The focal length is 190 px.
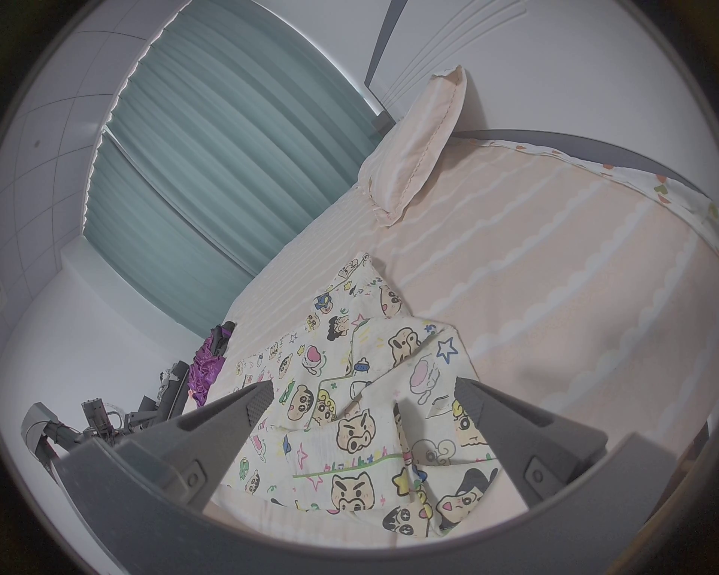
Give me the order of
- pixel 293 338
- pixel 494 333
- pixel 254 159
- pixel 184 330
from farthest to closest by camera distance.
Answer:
1. pixel 184 330
2. pixel 254 159
3. pixel 293 338
4. pixel 494 333

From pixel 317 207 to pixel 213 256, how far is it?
1.146m

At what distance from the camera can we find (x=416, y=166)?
410mm

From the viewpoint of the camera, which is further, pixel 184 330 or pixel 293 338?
pixel 184 330

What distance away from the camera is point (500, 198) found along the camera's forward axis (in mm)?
254

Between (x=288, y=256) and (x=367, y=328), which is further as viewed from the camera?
(x=288, y=256)

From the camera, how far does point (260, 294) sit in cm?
96.4

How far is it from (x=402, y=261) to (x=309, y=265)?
42.0 centimetres

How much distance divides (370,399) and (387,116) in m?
1.410

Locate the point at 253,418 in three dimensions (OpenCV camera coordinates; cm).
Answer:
(-4.8, 5.9, 7.1)

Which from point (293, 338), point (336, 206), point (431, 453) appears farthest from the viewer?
point (336, 206)

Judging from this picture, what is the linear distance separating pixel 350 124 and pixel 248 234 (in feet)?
4.095

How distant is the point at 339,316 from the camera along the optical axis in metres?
0.330

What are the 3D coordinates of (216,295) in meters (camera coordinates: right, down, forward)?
(-1.592, 0.086, 1.856)

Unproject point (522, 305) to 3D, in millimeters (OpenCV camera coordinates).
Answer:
(162, 18, 156)

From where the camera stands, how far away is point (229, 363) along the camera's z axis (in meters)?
0.642

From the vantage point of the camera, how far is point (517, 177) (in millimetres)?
250

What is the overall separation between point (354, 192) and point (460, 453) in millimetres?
1031

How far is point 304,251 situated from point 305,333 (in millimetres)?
558

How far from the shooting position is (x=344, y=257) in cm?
49.3

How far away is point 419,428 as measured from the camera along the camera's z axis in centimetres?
14.9

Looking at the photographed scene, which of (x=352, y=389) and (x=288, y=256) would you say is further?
(x=288, y=256)

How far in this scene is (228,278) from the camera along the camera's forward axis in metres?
1.769
